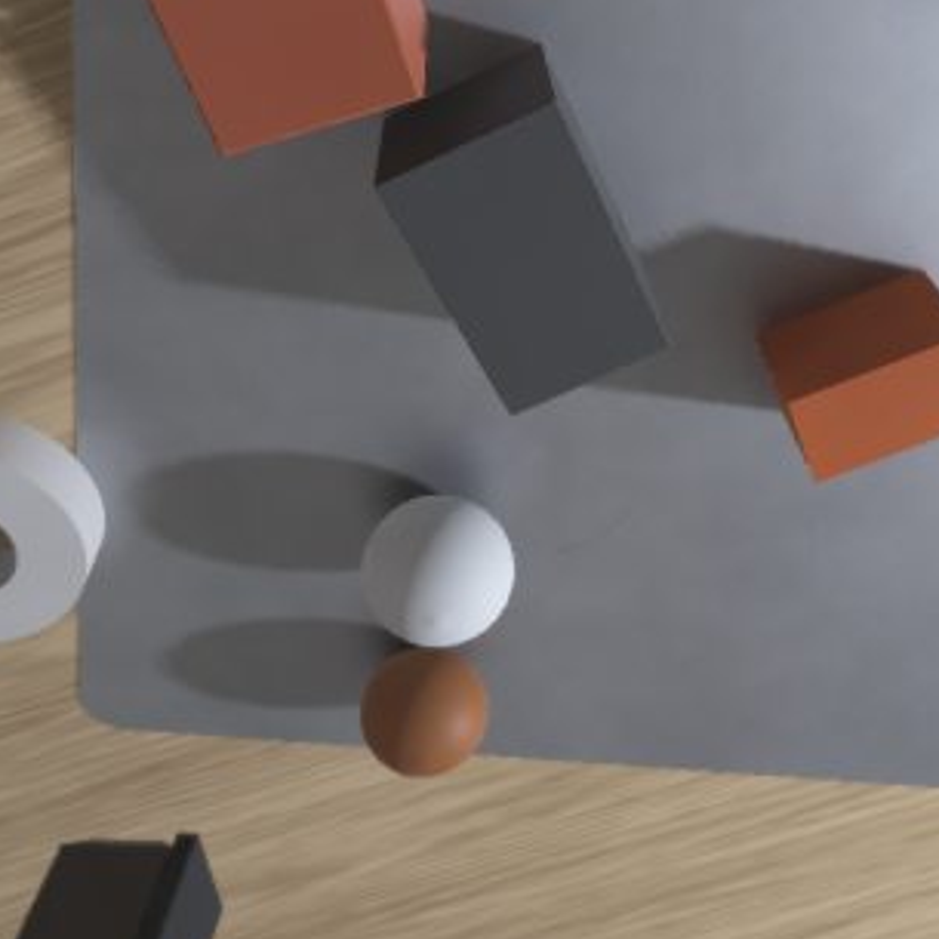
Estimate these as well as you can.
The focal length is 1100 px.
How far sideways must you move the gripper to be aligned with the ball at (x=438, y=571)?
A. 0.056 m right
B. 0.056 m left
B. 0.056 m left
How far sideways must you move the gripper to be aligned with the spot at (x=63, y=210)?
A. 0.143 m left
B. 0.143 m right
A. 0.143 m left
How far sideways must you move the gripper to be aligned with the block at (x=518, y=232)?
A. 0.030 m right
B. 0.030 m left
B. 0.030 m left
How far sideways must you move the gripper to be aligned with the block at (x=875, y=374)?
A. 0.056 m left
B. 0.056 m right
B. 0.056 m right
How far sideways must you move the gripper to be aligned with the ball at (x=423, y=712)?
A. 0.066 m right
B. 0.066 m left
B. 0.066 m left
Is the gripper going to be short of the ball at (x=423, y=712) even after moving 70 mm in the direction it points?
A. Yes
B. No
A. Yes
